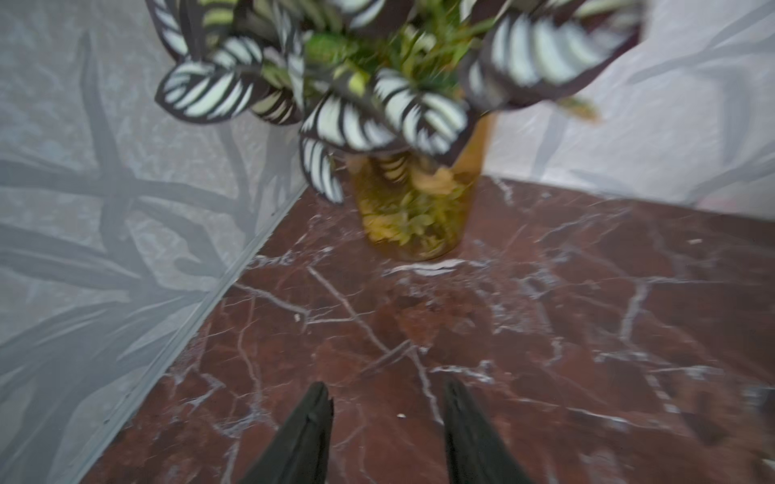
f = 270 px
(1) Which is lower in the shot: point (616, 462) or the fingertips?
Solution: Point (616, 462)
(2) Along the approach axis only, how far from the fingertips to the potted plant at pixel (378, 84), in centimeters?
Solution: Around 10.5 cm
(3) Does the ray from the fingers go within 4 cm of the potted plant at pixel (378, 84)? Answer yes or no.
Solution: No
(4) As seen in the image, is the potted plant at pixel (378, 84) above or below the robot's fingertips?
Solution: Above
